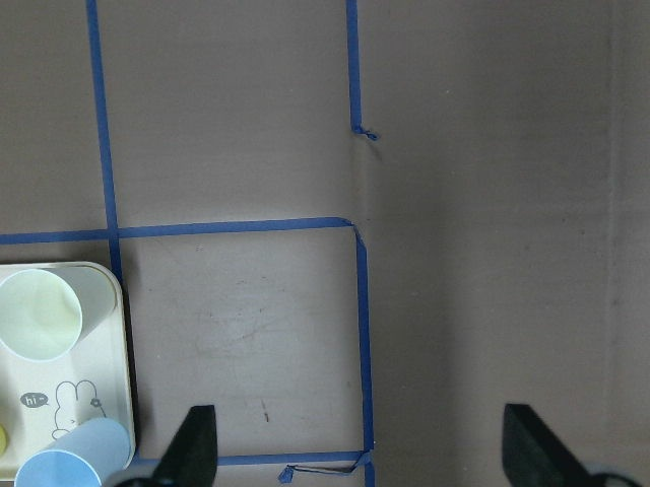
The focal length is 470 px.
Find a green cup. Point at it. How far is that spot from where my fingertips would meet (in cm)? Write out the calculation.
Where the fingertips would meet: at (364, 414), depth ≈ 16.0 cm
Green cup: at (38, 314), depth ≈ 43.7 cm
Ahead = object depth - fingertip depth = 43.7 - 16.0 = 27.7 cm
Right of the fingertips ≈ -28.1 cm
Down from the fingertips ≈ 0.6 cm
Distance = √(ahead² + right² + down²) = √(27.7² + (-28.1)² + 0.6²) = 39.5 cm
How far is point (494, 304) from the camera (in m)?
0.46
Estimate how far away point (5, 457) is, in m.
0.49
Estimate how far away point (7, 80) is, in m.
0.44
